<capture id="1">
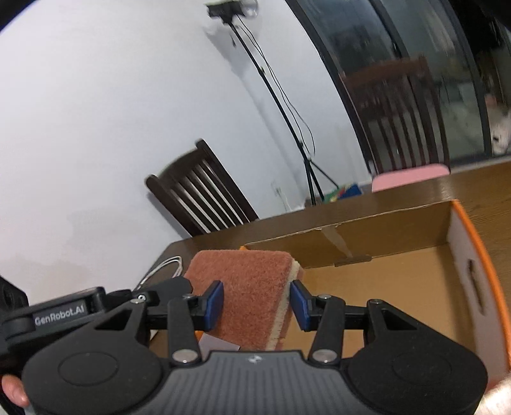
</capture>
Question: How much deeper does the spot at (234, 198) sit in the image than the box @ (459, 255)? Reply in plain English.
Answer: Roughly 86.8 cm farther from the camera.

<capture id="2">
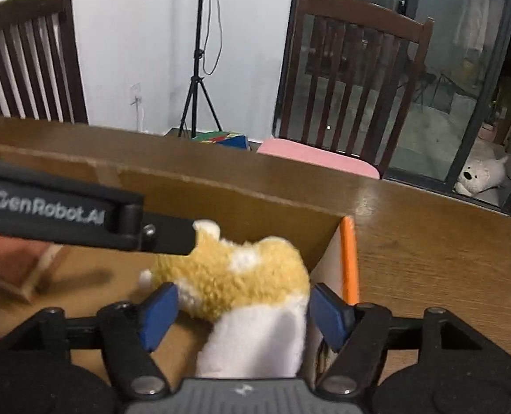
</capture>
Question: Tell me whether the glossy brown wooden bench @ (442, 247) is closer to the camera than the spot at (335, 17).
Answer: Yes

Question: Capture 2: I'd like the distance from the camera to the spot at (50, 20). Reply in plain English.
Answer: Looks like 65.7 cm.

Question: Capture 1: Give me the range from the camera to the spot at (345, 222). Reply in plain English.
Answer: 30.2 cm, roughly.

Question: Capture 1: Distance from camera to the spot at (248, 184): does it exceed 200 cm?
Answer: No

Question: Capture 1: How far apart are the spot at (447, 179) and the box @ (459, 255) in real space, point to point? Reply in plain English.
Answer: Somewhere around 22.5 cm.

